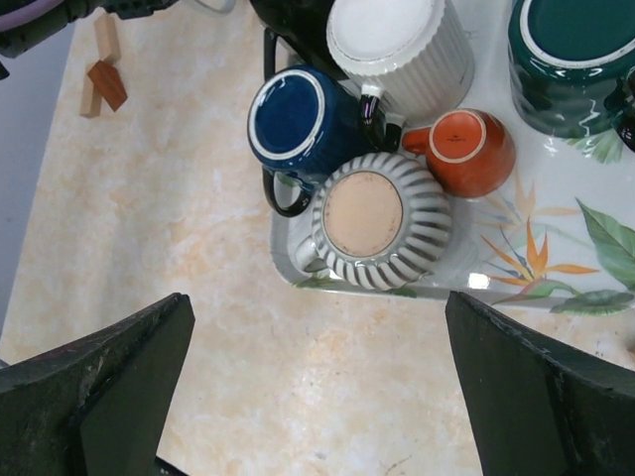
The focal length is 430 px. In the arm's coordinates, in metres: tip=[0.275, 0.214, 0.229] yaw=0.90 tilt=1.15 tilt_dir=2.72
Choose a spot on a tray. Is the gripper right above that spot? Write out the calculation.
Tray: at (562, 247)
Where the gripper would land: (453, 320)
Gap right in the image ≈ 0.081 m
Gap up in the image ≈ 0.049 m
Image right, in the arm's axes = (cos(yaw), sin(yaw)) = (cos(0.90), sin(0.90)) = (0.622, 0.783)
Image up, in the arm's axes = (-sin(yaw), cos(yaw)) = (-0.783, 0.622)
Move = gap right · image right + gap up · image up = 0.081 · (0.622, 0.783) + 0.049 · (-0.783, 0.622) = (0.012, 0.094) m
Goal = tip + move = (0.275, 0.214) + (0.012, 0.094) = (0.287, 0.308) m
Distance to move = √(0.012² + 0.094²) = 0.095 m
Lined up (within 0.02 m)? 0.095 ≥ 0.02, so no
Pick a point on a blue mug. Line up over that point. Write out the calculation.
Blue mug: at (307, 138)
Where the gripper would land: (453, 320)
Gap right in the image ≈ -0.075 m
Gap up in the image ≈ 0.127 m
Image right, in the arm's axes = (cos(yaw), sin(yaw)) = (cos(0.90), sin(0.90)) = (0.622, 0.783)
Image up, in the arm's axes = (-sin(yaw), cos(yaw)) = (-0.783, 0.622)
Move = gap right · image right + gap up · image up = -0.075 · (0.622, 0.783) + 0.127 · (-0.783, 0.622) = (-0.146, 0.020) m
Goal = tip + move = (0.275, 0.214) + (-0.146, 0.020) = (0.129, 0.234) m
Distance to move = √((-0.146)² + 0.020²) = 0.147 m
Lined up before the move (within 0.02 m)? 0.147 ≥ 0.02, so no
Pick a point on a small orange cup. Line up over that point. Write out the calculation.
Small orange cup: at (464, 144)
Where the gripper would land: (453, 320)
Gap right in the image ≈ 0.029 m
Gap up in the image ≈ 0.113 m
Image right, in the arm's axes = (cos(yaw), sin(yaw)) = (cos(0.90), sin(0.90)) = (0.622, 0.783)
Image up, in the arm's axes = (-sin(yaw), cos(yaw)) = (-0.783, 0.622)
Move = gap right · image right + gap up · image up = 0.029 · (0.622, 0.783) + 0.113 · (-0.783, 0.622) = (-0.070, 0.093) m
Goal = tip + move = (0.275, 0.214) + (-0.070, 0.093) = (0.205, 0.307) m
Distance to move = √((-0.070)² + 0.093²) = 0.116 m
Lined up before the move (within 0.02 m)? 0.116 ≥ 0.02, so no
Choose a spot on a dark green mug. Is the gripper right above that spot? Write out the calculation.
Dark green mug: at (587, 44)
Where the gripper would land: (453, 320)
Gap right in the image ≈ 0.103 m
Gap up in the image ≈ 0.143 m
Image right, in the arm's axes = (cos(yaw), sin(yaw)) = (cos(0.90), sin(0.90)) = (0.622, 0.783)
Image up, in the arm's axes = (-sin(yaw), cos(yaw)) = (-0.783, 0.622)
Move = gap right · image right + gap up · image up = 0.103 · (0.622, 0.783) + 0.143 · (-0.783, 0.622) = (-0.048, 0.170) m
Goal = tip + move = (0.275, 0.214) + (-0.048, 0.170) = (0.227, 0.384) m
Distance to move = √((-0.048)² + 0.170²) = 0.177 m
Lined up (within 0.02 m)? 0.177 ≥ 0.02, so no
